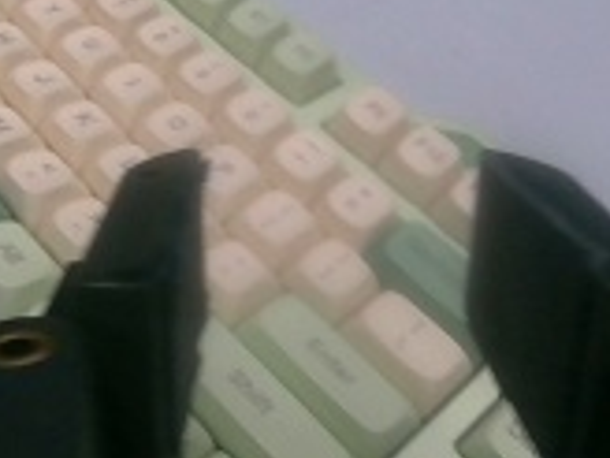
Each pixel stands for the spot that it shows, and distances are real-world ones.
I'd like to know the distance between point (526, 94) and point (440, 411). Answer: 176 mm
I'd like to know the distance between point (176, 199) and point (314, 415). Answer: 92 mm
I'd like to know the distance between point (72, 154) and point (407, 307). Answer: 89 mm
From the camera, how far is point (407, 307)? Answer: 185 mm
What is the depth separation between point (176, 199) and point (440, 411), the farther of the two? Answer: 88 mm
